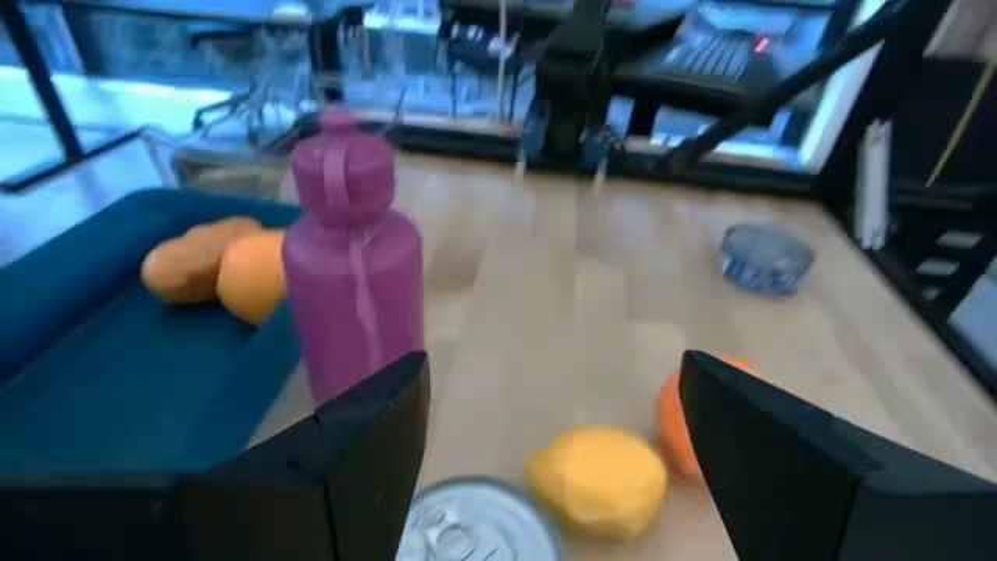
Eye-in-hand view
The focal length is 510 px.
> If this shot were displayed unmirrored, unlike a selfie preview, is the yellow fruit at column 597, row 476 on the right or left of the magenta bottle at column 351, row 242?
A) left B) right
B)
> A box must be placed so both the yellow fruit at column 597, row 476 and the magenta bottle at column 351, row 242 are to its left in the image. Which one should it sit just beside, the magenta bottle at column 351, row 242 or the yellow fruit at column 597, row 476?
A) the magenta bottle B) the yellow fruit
B)
